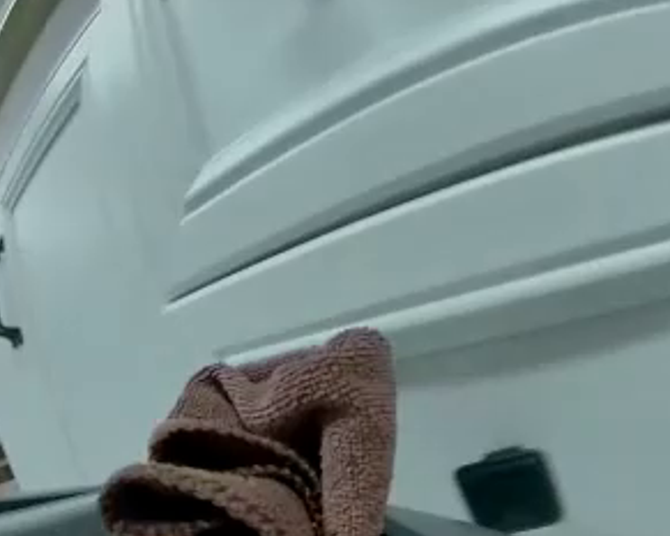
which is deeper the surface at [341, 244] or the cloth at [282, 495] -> the surface at [341, 244]
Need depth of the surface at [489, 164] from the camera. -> 10.0 centimetres
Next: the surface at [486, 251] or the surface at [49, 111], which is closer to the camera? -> the surface at [486, 251]
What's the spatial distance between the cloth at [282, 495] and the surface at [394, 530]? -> 3.1 centimetres
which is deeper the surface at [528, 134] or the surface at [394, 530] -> the surface at [528, 134]
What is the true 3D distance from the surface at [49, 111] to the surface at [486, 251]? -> 33.5 centimetres
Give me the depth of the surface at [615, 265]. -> 8.3 centimetres
